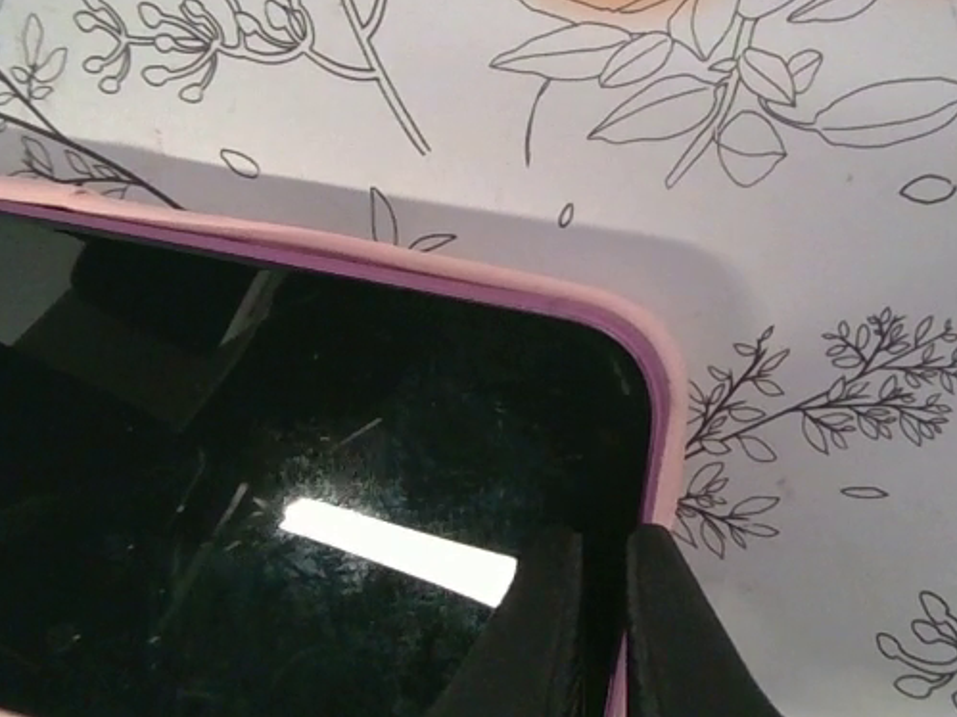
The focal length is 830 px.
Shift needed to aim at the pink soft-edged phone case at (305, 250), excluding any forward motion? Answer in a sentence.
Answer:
Correction is 44 mm to the left and 26 mm up.
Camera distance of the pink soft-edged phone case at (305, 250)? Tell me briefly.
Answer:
Estimated at 116 mm.
